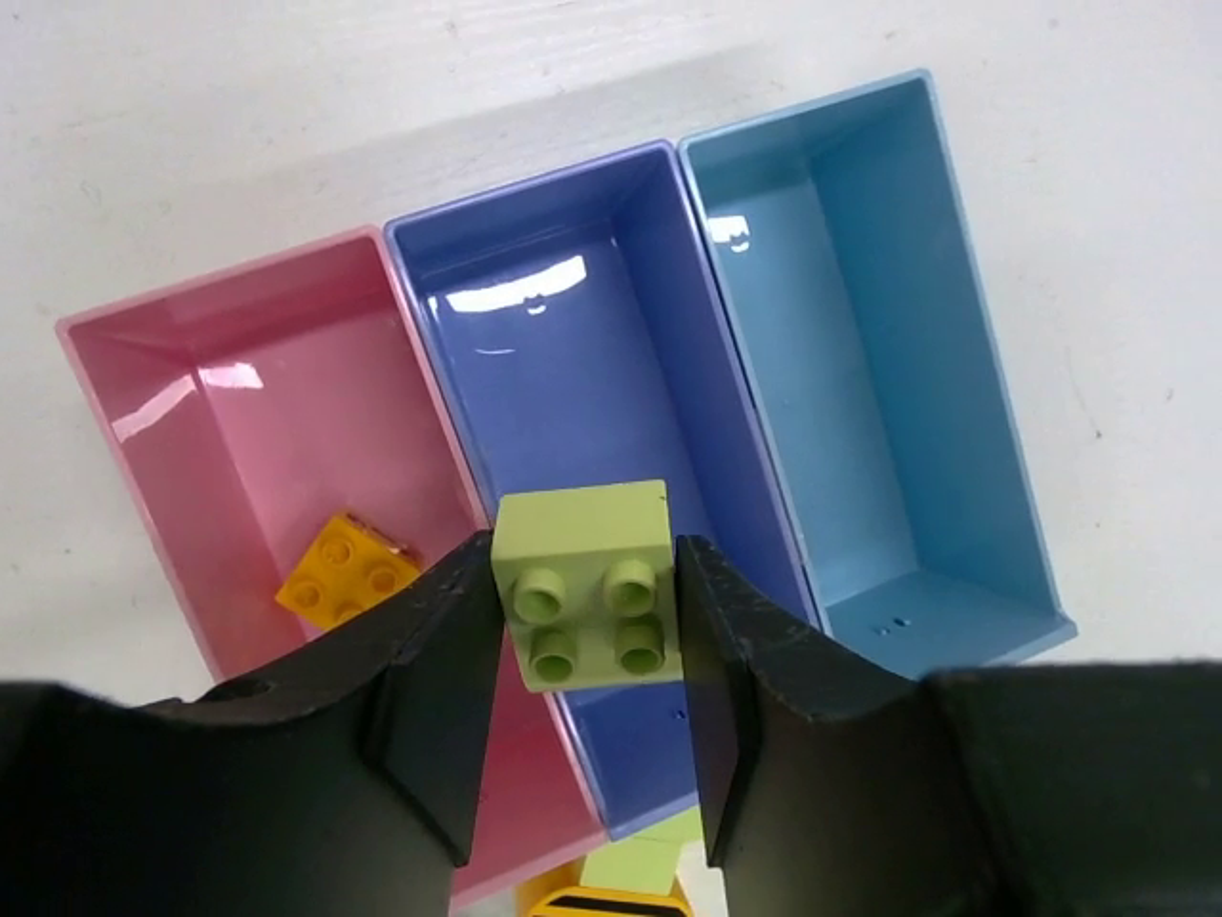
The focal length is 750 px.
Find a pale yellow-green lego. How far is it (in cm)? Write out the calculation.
Pixel: (583, 554)
Opposite edges: (575, 490), (595, 685)
Span in the image = √((595 − 575)² + (685 − 490)²) = 196 px
True span ≈ 3.8 cm
Depth = focal length × true span ÷ span in the image = 750 × 3.8 ÷ 196 = 14.5 cm
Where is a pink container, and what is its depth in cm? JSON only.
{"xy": [264, 400], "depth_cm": 23.6}
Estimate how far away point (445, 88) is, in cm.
24.1
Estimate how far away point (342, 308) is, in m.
0.232
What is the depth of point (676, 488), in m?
0.264
